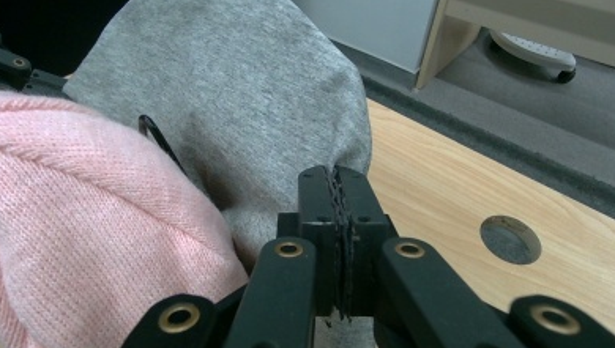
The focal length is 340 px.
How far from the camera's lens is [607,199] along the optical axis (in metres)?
1.070

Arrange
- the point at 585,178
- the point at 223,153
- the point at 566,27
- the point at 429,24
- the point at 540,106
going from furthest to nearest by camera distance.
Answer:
the point at 540,106 → the point at 429,24 → the point at 585,178 → the point at 566,27 → the point at 223,153

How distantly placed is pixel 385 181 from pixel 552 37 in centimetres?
106.7

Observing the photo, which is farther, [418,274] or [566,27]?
[566,27]

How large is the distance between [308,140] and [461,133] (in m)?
1.281

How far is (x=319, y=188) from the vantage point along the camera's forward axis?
0.325 ft

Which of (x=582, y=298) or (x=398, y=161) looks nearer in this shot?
(x=582, y=298)

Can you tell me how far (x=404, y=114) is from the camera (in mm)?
1350

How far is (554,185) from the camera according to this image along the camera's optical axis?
43.61 inches

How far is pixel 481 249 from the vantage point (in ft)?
0.964

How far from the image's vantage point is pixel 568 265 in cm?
28.5

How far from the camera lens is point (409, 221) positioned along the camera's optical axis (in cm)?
31.2

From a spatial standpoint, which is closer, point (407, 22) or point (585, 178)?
point (585, 178)

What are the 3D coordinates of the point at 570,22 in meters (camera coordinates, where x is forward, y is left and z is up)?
(1.008, -0.766, 0.442)

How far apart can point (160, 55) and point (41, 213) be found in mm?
102

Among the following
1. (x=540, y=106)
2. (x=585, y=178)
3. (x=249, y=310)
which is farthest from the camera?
(x=540, y=106)

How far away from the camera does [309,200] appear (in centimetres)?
9.1

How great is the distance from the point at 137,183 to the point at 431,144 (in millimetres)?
335

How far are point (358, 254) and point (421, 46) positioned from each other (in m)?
1.407

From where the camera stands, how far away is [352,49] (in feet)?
5.041

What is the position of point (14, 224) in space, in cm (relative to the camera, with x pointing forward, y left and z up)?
(9.1, 8.0, -1.4)

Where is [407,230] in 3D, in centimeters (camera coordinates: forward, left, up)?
(30.5, -8.8, -5.0)
